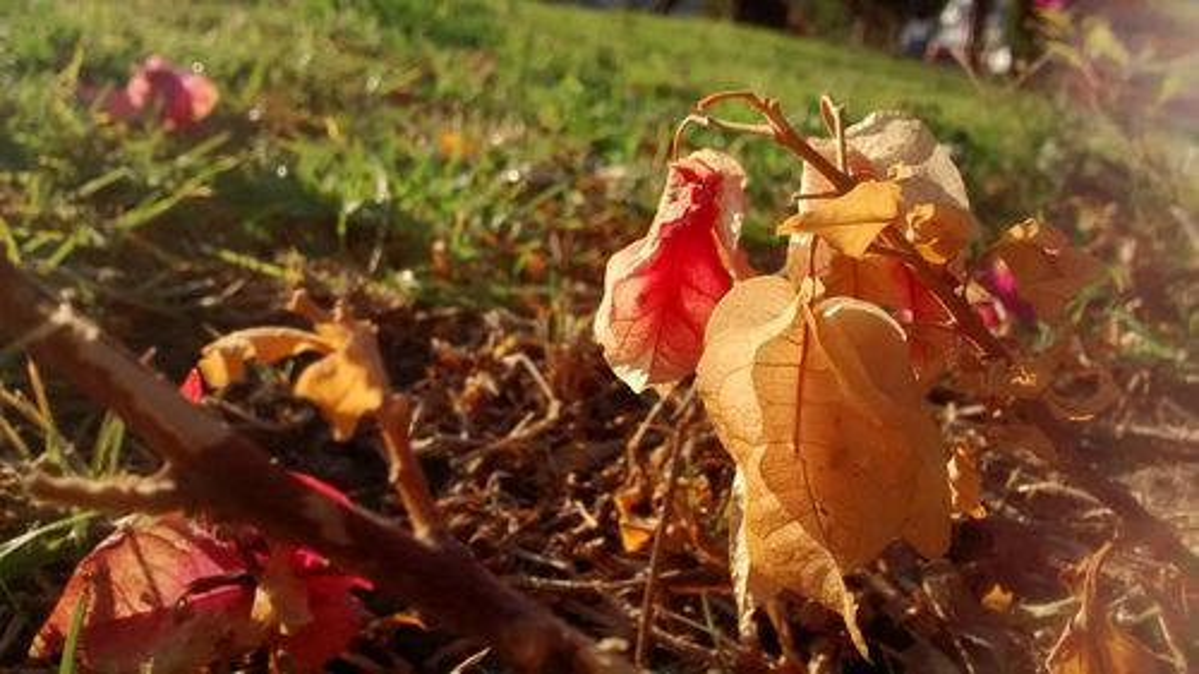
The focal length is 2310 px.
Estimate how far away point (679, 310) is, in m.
0.31
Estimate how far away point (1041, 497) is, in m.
0.43
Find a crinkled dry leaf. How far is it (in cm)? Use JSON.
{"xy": [823, 432], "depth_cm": 27.0}
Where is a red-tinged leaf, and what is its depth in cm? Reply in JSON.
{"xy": [672, 274], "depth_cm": 30.8}
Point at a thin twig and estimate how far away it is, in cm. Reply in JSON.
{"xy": [660, 538], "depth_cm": 34.6}
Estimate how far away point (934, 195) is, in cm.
29.3
